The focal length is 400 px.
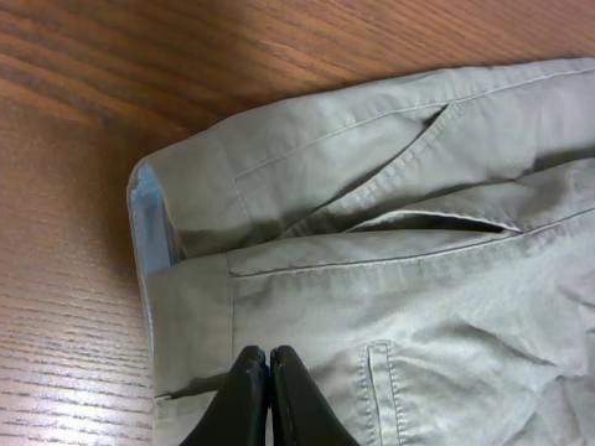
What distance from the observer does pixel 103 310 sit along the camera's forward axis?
185 mm

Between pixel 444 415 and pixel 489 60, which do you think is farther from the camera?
pixel 489 60

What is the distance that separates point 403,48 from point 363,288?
161mm

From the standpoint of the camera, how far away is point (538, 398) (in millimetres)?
258

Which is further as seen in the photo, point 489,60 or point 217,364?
point 489,60

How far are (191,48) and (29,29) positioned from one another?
0.244ft

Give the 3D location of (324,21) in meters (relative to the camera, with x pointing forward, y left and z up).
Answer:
(0.235, -0.015, 0.117)

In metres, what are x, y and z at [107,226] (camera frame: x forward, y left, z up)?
(0.187, 0.091, -0.002)

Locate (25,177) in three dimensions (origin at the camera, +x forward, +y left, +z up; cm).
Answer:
(17.4, 12.4, 2.1)

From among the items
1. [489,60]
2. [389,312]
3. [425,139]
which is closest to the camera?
[389,312]

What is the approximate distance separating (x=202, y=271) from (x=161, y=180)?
4.8 centimetres

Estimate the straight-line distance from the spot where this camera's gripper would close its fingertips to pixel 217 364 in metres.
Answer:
0.075

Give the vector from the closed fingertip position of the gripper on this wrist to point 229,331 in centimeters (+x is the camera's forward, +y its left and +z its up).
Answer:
(7.0, 2.0, -1.1)

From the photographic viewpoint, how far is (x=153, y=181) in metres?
0.182

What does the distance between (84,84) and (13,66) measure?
3.1cm

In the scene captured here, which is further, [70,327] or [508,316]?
[508,316]

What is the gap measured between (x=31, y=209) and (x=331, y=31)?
187 millimetres

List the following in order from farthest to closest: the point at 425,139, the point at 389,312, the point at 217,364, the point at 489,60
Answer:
the point at 489,60
the point at 425,139
the point at 389,312
the point at 217,364

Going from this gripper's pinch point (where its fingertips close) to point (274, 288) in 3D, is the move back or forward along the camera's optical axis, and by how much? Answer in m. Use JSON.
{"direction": "forward", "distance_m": 0.074}

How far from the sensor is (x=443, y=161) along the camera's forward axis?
239 mm

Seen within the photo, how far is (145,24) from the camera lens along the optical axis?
0.643ft

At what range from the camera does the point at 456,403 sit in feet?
0.695

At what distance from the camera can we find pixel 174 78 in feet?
0.659

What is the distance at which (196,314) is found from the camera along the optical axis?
162 mm

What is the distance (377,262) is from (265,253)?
5.0 cm

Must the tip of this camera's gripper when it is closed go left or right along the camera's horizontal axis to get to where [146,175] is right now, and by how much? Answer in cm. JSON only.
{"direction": "left", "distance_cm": 6.1}

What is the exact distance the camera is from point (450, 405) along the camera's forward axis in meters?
0.210
